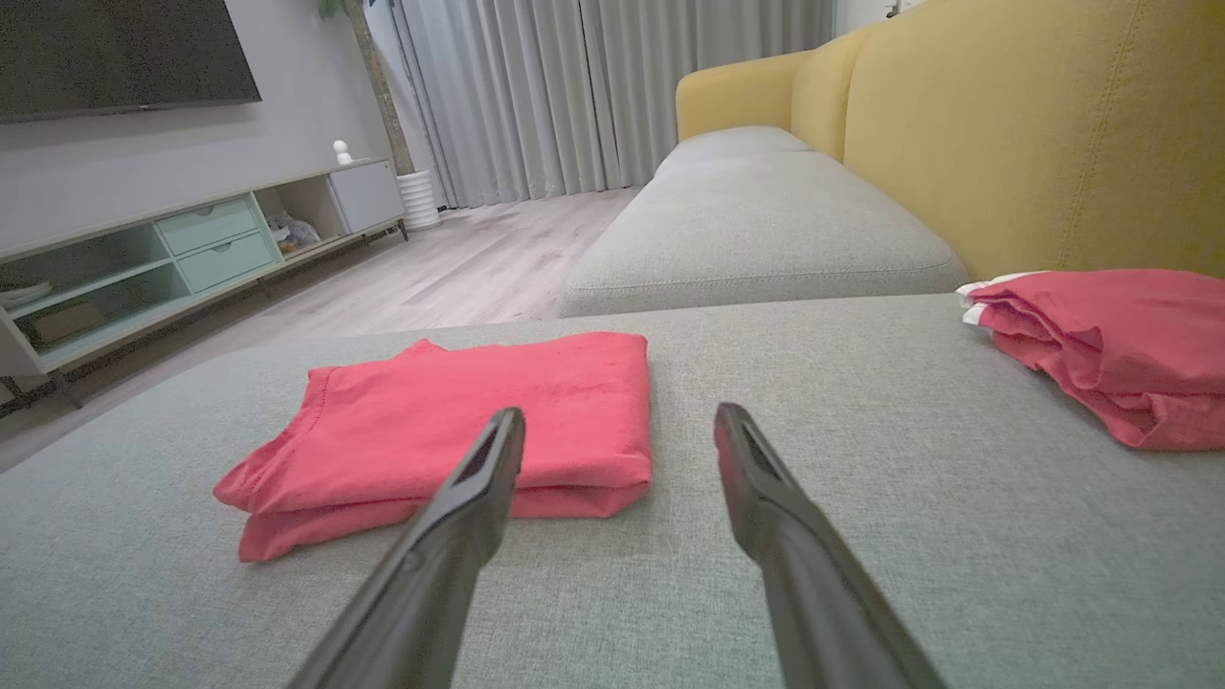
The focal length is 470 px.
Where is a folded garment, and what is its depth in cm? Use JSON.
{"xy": [460, 411], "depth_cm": 24.6}
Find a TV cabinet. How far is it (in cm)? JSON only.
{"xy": [144, 258], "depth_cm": 166.6}
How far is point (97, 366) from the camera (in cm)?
174.1
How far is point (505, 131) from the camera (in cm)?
348.1
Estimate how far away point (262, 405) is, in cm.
38.2
